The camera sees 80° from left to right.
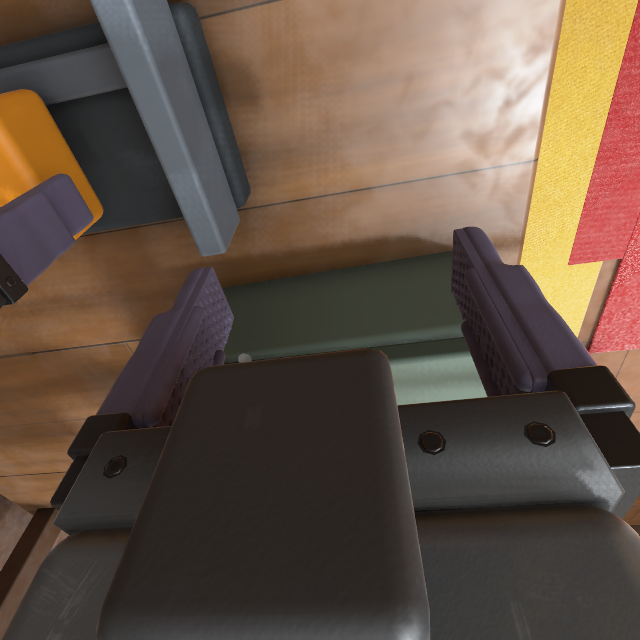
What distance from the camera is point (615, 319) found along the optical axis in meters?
1.26

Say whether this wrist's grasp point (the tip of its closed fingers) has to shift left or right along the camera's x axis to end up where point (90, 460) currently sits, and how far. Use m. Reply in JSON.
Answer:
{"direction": "left", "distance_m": 0.052}

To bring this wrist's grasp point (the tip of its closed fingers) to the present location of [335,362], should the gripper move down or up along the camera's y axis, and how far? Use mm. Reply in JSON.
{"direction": "down", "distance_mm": 24}

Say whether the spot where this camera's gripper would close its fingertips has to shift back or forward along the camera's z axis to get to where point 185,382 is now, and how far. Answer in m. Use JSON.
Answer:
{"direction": "back", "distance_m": 0.035}

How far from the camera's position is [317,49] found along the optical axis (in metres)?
0.28

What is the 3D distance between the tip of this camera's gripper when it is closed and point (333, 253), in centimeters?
22.9

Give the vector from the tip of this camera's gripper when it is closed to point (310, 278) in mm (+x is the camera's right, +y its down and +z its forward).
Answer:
(-15, -25, 232)

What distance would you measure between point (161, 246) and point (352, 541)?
0.39 m

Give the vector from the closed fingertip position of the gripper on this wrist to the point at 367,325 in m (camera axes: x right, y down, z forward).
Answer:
(0.034, 0.022, 0.158)

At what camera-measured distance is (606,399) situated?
0.247ft

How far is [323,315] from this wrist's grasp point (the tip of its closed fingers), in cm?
18.1

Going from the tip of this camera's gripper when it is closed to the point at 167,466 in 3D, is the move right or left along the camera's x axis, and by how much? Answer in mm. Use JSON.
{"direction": "left", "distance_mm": 24}

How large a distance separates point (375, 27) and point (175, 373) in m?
0.28

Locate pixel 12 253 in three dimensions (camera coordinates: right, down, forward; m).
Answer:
(-0.136, -0.029, 0.168)

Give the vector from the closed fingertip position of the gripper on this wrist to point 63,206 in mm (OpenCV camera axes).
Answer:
(-144, -44, 47)

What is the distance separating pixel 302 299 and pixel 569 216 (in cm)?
101.3

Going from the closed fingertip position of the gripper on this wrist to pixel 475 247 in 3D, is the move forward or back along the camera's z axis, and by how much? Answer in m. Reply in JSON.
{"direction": "back", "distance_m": 0.029}

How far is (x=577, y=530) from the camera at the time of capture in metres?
0.05

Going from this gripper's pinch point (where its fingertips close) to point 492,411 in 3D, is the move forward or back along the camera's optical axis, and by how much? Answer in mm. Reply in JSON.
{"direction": "back", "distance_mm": 88}

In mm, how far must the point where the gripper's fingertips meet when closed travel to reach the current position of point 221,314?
49
